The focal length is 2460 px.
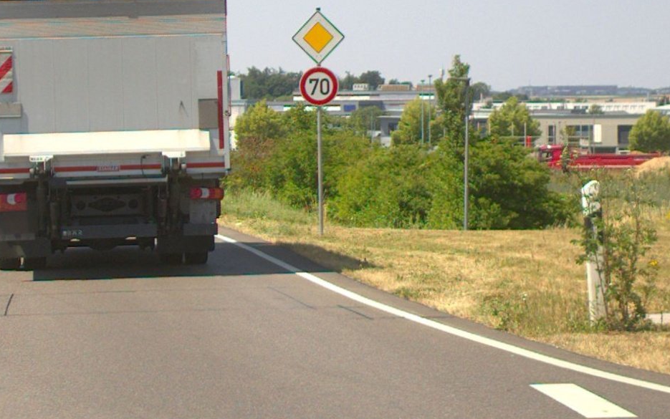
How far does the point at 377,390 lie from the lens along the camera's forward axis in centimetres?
1330

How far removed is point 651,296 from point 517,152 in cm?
4914

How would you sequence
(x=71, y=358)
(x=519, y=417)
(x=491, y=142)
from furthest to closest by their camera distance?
(x=491, y=142)
(x=71, y=358)
(x=519, y=417)

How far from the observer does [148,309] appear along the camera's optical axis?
64.5ft

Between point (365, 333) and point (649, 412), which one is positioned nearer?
point (649, 412)

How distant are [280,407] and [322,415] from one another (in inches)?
17.0

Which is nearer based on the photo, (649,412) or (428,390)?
(649,412)

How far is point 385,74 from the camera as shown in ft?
121

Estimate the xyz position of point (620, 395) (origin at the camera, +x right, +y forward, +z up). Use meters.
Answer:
(1.50, 13.00, -0.97)

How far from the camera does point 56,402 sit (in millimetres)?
12957

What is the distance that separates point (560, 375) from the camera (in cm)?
1407

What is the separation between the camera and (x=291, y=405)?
12610 mm

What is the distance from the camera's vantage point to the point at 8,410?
1245 centimetres

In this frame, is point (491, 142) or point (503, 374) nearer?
point (503, 374)

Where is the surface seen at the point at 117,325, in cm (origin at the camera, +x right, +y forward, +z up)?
(-160, 1805, -85)

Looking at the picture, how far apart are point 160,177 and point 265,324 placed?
6887 millimetres

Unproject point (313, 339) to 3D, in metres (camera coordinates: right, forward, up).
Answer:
(-0.15, 16.80, -0.88)

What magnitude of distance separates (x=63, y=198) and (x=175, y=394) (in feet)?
38.1

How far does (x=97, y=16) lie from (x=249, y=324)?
735cm

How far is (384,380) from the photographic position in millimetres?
13773

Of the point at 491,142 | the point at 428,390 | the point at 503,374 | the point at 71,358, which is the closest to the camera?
the point at 428,390

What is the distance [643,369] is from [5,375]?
3.72 metres

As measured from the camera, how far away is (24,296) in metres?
22.6
